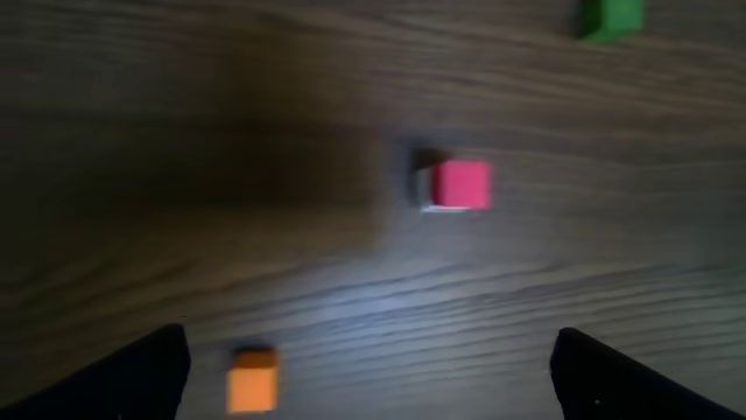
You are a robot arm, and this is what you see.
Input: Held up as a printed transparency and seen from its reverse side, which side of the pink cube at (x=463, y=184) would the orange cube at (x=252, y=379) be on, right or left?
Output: Right.
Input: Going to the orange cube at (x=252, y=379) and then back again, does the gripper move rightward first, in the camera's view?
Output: No.
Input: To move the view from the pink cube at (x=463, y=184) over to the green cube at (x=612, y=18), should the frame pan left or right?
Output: Right.
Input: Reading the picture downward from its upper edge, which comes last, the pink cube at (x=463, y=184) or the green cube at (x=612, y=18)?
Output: The pink cube.
